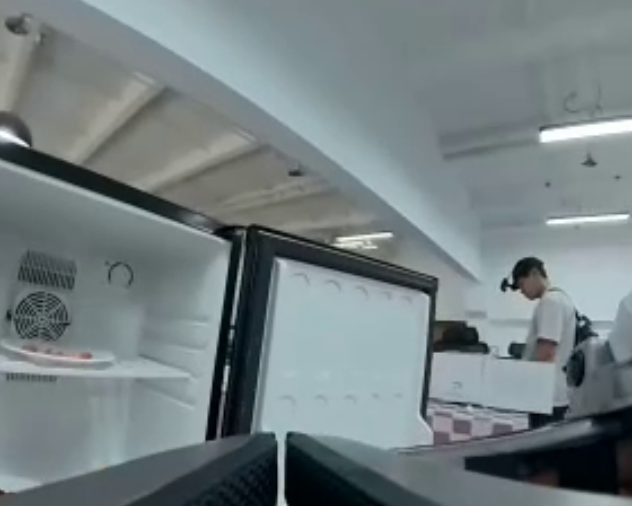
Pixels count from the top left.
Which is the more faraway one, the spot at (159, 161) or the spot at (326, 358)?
The spot at (159, 161), by depth.
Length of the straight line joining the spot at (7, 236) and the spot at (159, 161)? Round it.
Roughly 4.7 meters in a straight line.
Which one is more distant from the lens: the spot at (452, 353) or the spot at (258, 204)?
It's the spot at (258, 204).
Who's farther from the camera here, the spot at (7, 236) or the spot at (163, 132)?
The more distant is the spot at (163, 132).
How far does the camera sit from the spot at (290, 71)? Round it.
About 1.9 meters from the camera.
